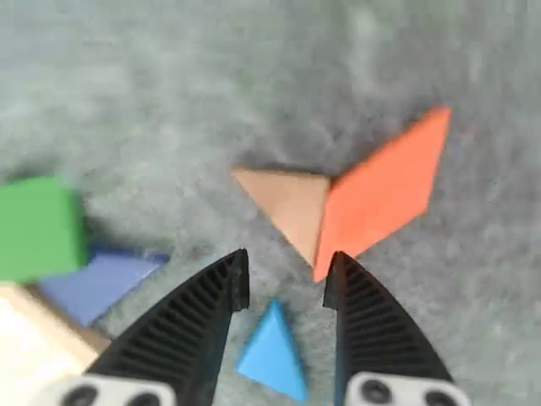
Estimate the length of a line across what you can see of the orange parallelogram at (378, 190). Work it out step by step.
Actual span: about 2.8 cm
Opposite edges: (359, 164), (403, 225)
Span in pixels = sqrt((403 - 359)^2 + (225 - 164)^2) = 75 px
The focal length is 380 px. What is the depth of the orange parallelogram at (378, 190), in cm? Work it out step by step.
Distance = focal length * actual span / span in pixels = 380 * 2.8 / 75 = 14.2 cm
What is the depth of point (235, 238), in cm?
15.1
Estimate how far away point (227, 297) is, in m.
0.109
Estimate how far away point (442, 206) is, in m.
0.140
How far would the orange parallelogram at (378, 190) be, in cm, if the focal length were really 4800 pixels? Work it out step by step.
Distance = focal length * actual span / span in pixels = 4800 * 2.8 / 75 = 179.2 cm
